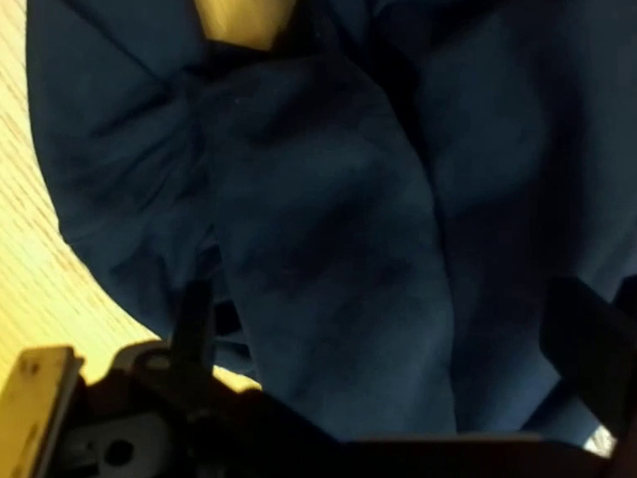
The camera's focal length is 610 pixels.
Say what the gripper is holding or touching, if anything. Nothing clearly held; dark cloth is near it
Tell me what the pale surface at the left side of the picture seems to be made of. Light wood or wood-look material
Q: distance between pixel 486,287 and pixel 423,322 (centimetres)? Approx. 2.5 cm.
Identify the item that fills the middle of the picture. It is a crumpled piece of dark navy fabric, possibly a garment.
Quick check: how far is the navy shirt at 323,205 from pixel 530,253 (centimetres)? Approx. 6.6 cm.
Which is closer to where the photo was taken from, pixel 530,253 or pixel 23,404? Pixel 23,404.
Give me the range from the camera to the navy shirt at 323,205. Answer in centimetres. Approx. 19.8 cm.
